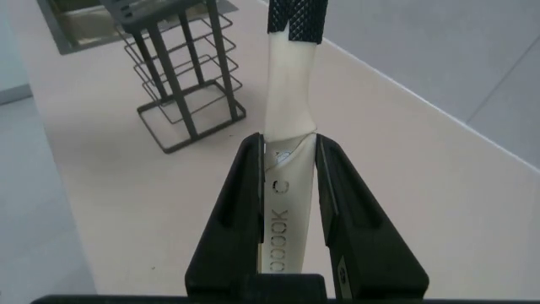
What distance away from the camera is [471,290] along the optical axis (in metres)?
0.31

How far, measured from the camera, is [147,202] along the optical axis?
0.36 meters

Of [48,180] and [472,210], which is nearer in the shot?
[472,210]

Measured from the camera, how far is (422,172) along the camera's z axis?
0.42 meters

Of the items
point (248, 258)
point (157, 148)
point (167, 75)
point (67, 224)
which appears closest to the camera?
point (248, 258)

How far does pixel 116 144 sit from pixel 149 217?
14.6cm

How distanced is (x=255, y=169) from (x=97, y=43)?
2.251 feet

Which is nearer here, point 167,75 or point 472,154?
point 167,75

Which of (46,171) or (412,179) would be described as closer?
(412,179)

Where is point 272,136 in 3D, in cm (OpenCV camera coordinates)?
(0.2, -0.6, 10.8)

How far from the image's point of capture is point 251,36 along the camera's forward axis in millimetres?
675

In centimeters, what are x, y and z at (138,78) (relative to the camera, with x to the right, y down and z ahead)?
(-25.2, -14.0, 53.4)

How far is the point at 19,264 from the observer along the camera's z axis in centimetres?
106.0

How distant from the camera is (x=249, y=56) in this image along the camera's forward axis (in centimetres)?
61.1

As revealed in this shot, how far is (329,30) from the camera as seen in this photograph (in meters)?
0.61

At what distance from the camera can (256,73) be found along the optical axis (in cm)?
56.9

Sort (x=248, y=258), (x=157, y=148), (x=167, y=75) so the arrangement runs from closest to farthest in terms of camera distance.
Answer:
(x=248, y=258), (x=167, y=75), (x=157, y=148)

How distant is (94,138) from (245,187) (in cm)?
42.7

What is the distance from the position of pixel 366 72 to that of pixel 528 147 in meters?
0.30

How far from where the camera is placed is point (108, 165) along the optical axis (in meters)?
0.39

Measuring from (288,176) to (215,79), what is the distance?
0.46 metres

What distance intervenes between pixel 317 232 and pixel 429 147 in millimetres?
255

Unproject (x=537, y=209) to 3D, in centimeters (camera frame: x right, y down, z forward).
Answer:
(37.8, 8.2, 38.3)
